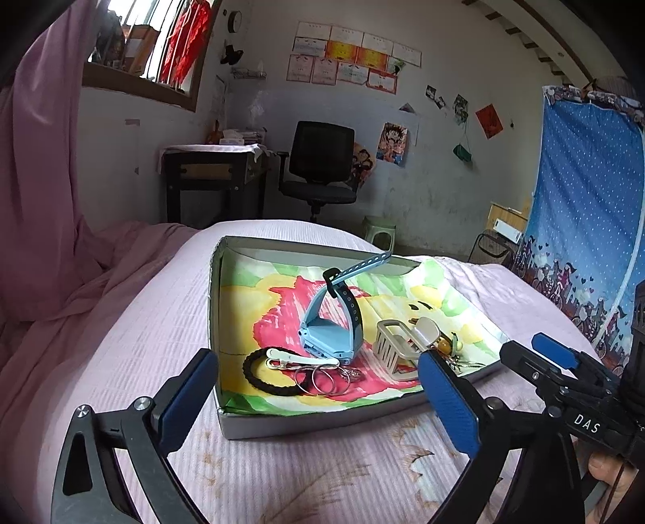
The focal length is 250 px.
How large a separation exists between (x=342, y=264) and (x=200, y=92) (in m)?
1.376

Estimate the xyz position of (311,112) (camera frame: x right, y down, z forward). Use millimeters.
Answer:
(-56, -1390, 1712)

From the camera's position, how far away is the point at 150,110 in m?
0.607

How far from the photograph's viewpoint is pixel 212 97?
3.790ft

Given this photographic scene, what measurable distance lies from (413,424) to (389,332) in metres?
0.088

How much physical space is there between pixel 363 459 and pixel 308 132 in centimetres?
193.8

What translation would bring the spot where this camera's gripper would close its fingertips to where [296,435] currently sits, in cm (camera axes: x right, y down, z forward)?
(-1.4, 6.5, 0.7)

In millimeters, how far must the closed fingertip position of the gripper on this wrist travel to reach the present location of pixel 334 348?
75

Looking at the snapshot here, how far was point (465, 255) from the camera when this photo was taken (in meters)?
2.499

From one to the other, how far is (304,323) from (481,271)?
25.40 inches

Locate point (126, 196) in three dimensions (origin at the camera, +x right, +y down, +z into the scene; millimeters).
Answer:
(-654, -288, 624)

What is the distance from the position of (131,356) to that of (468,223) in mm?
2896

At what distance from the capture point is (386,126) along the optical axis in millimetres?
1816

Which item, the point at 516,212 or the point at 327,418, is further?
the point at 516,212

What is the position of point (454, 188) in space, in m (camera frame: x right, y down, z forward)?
(1.387, -0.939, 2.121)

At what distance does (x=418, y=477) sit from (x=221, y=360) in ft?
0.550

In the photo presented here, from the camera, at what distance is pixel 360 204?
2.153m

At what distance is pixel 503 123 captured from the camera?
173.7cm

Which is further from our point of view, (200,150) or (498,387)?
(200,150)

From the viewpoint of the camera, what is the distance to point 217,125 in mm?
1230

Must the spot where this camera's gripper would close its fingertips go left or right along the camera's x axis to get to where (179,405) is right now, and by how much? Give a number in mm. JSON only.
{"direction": "left", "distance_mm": 48}

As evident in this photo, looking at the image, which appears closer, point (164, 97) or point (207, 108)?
point (164, 97)

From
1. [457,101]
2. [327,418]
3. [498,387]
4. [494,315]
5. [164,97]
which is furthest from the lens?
[457,101]

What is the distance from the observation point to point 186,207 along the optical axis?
109.2 cm

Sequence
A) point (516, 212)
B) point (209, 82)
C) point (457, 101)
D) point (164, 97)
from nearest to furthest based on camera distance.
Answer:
1. point (164, 97)
2. point (209, 82)
3. point (516, 212)
4. point (457, 101)

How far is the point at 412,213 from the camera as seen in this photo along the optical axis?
2234mm

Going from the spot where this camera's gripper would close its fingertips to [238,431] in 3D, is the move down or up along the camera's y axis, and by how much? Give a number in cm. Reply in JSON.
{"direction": "down", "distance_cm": 5.3}
